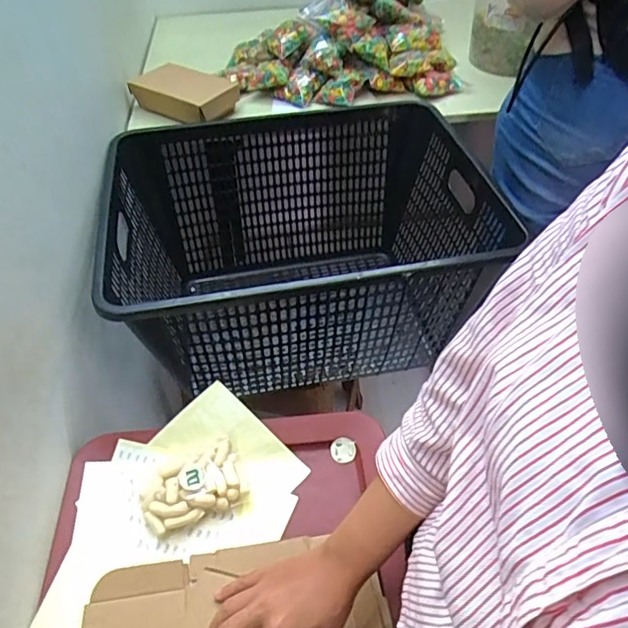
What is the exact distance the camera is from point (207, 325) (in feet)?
2.101

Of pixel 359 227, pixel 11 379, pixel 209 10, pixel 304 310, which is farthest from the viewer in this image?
pixel 209 10

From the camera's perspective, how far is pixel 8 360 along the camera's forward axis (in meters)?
0.484

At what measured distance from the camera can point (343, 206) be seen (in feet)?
3.387

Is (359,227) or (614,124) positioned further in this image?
(359,227)

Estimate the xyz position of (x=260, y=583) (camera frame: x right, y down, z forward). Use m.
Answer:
(-0.047, 0.235, 0.447)

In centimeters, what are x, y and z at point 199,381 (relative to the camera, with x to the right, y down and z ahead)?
(-17.2, 10.1, 75.8)

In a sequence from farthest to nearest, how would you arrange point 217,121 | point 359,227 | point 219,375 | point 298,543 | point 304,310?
1. point 359,227
2. point 217,121
3. point 219,375
4. point 304,310
5. point 298,543

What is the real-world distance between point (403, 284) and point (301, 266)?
1.526ft

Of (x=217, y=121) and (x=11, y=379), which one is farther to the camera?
(x=217, y=121)

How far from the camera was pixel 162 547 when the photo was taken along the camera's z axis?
1.774 feet

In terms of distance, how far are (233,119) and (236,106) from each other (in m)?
0.042

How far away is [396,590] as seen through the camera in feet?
1.616

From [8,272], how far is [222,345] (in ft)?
0.900

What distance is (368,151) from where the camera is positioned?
96.4 cm

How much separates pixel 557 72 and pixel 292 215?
51.8 centimetres

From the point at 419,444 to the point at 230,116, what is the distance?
28.99 inches

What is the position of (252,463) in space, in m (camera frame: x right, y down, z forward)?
(-0.071, 0.173, 0.591)

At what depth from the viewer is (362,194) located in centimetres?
101.9

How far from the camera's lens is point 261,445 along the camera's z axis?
24.04 inches

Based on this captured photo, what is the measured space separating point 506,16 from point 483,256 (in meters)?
0.586

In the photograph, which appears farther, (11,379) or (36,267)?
(36,267)

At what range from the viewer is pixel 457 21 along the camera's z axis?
4.654 feet
